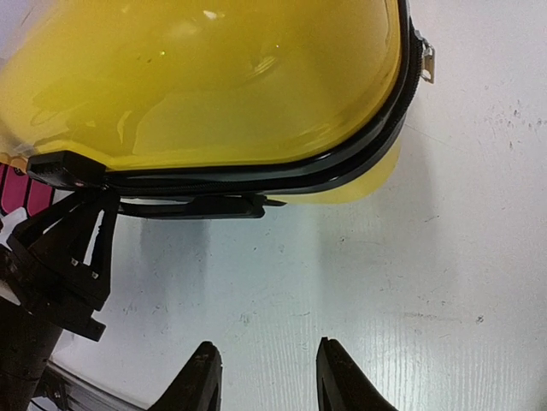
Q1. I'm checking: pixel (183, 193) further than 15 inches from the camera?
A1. No.

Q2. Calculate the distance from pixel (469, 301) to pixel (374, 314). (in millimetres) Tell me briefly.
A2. The direct distance between pixel (469, 301) and pixel (374, 314) works out to 80 millimetres.

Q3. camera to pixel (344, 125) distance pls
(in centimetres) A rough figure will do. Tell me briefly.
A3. The z-distance from the camera to pixel (344, 125) is 10 centimetres.

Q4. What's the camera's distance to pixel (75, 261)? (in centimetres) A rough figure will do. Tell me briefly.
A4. From where the picture was taken, pixel (75, 261) is about 16 centimetres away.

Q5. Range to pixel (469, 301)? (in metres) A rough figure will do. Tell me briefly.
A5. From where the picture was taken, pixel (469, 301) is about 0.19 metres away.

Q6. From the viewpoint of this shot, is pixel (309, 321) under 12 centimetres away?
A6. No.

